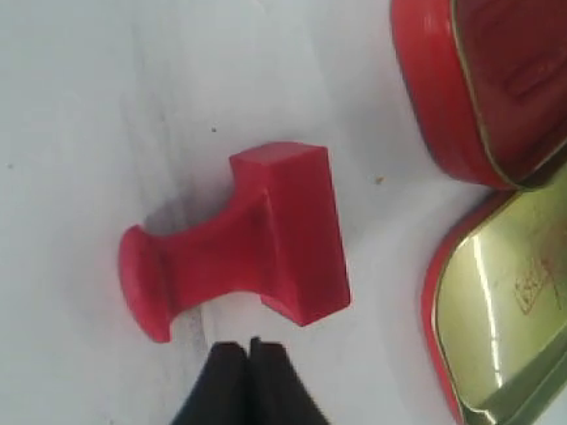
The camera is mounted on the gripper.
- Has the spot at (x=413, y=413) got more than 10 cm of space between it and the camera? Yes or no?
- Yes.
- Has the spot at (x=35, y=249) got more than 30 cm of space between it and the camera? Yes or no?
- No.
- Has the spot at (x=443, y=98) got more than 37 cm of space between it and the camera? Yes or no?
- No.
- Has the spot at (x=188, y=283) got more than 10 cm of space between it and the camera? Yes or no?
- Yes.
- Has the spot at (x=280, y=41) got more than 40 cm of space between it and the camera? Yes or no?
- No.
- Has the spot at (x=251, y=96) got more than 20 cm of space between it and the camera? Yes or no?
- No.
